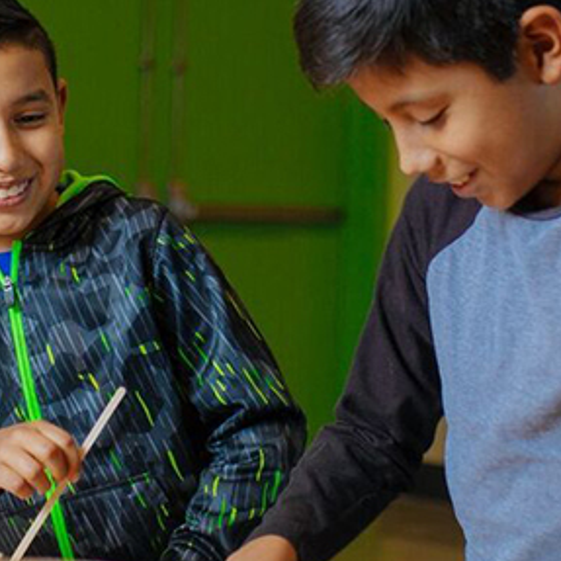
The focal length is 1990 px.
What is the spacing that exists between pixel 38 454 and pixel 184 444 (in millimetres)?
405

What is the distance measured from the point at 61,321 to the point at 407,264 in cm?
49

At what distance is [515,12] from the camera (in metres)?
1.50

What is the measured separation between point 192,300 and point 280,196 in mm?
4937

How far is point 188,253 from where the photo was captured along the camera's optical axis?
2.15 m

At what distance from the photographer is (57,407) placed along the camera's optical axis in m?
2.12

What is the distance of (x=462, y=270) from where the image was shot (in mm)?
1701

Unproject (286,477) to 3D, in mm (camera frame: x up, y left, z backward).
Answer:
(-210, -6, -2108)

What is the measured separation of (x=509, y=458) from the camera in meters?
1.65

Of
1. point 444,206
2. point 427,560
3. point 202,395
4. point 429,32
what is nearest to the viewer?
point 429,32

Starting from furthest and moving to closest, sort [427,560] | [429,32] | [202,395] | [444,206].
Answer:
[427,560]
[202,395]
[444,206]
[429,32]

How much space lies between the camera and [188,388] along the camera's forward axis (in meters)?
2.15

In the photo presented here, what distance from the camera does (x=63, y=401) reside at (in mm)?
2124

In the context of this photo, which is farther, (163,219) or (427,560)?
(427,560)

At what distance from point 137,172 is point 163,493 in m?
4.66

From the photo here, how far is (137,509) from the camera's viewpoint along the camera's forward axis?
2.09 meters

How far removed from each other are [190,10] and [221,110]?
352 millimetres

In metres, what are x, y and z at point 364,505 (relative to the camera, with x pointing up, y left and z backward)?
(-0.20, -0.07, -1.77)

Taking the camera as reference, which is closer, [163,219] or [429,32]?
[429,32]

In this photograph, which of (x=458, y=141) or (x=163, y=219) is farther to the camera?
(x=163, y=219)

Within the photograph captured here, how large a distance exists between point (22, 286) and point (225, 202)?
478 cm

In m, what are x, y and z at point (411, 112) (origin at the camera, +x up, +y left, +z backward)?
(0.13, -0.10, -1.51)

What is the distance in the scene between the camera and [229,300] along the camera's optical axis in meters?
2.16
